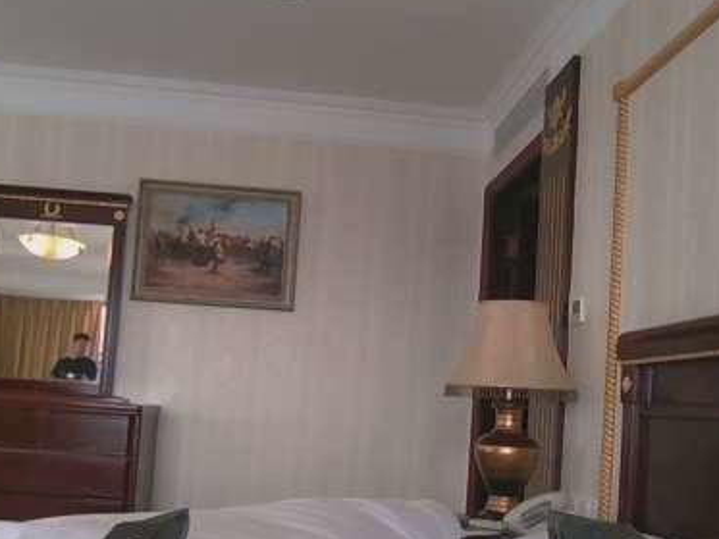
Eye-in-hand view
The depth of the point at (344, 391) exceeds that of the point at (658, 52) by 1.5 m.
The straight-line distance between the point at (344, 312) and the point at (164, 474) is 1.2 m.
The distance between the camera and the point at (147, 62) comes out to 3.6 m.
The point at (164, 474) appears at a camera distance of 3.5 m.
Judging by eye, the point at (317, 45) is 3.4 m from the camera.
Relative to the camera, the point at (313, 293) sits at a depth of 3.7 m.
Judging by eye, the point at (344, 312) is 3.7 m from the camera.
